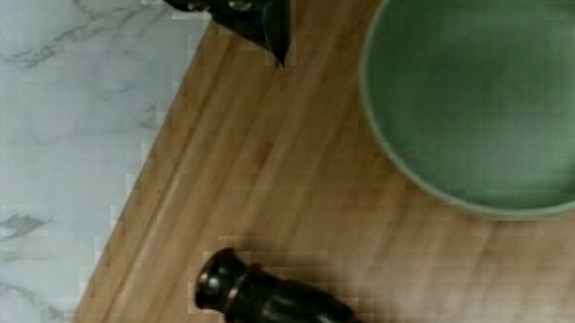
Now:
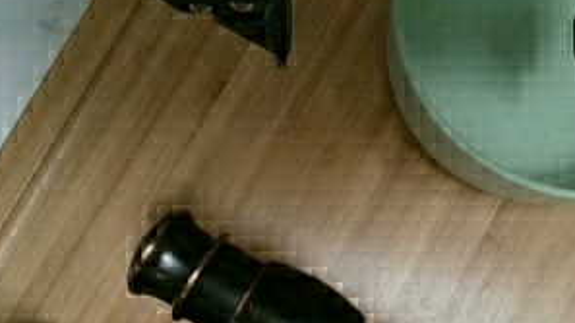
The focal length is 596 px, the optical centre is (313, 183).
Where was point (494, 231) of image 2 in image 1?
[491, 246]
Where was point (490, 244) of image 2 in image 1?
[489, 257]
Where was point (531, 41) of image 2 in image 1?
[506, 88]
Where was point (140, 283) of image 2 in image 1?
[201, 300]
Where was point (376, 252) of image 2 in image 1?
[396, 271]
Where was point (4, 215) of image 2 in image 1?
[124, 266]
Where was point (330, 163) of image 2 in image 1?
[354, 204]
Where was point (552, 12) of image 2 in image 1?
[521, 62]
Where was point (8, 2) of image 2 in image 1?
[118, 111]
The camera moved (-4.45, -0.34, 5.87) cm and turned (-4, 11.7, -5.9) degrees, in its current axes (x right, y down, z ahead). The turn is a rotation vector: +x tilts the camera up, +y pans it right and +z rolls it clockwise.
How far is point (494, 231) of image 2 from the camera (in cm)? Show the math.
Match in image 1: (491, 246)
Lens distortion: small
With the camera's turn undone = (491, 246) rotated by (4, -11.7, 5.9) degrees = (359, 214)
Disparity in x = 359 - 494 = -135 px
Pixels from centre = 359 - 313 = 46 px
Depth = (focal length * move right - pixels from centre * move ahead) / disparity = (596 * (-4.45) - 46 * 5.87) / (-135) = (-2652.2 - 270.02) / (-135) = -2922.22 / (-135) = 21.6 cm
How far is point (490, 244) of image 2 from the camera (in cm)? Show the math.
Match in image 1: (489, 257)
Lens distortion: small
With the camera's turn undone = (489, 257) rotated by (4, -11.7, 5.9) degrees = (356, 224)
Disparity in x = 356 - 490 = -134 px
Pixels from centre = 356 - 313 = 43 px
Depth = (focal length * move right - pixels from centre * move ahead) / disparity = (596 * (-4.45) - 43 * 5.87) / (-134) = (-2652.2 - 252.41) / (-134) = -2904.61 / (-134) = 21.7 cm
